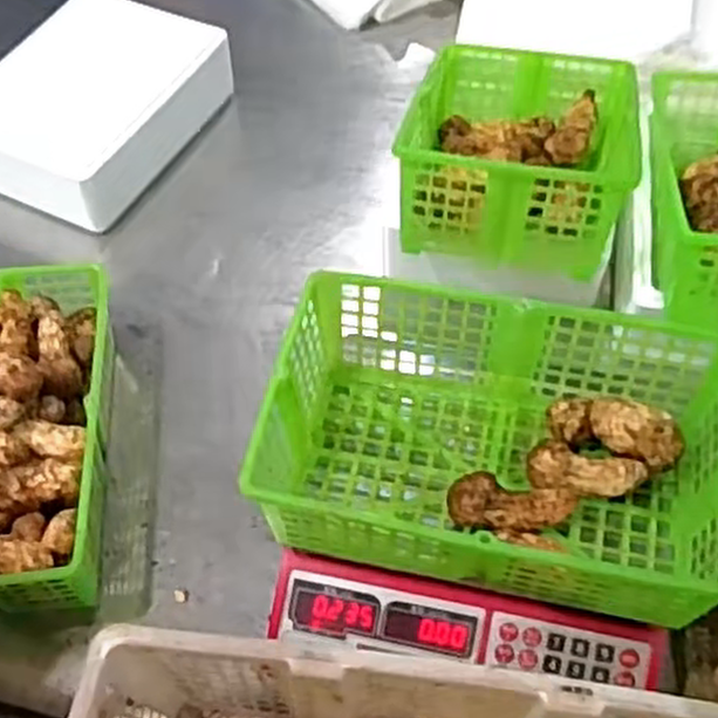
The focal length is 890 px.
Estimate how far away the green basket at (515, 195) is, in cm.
93.6
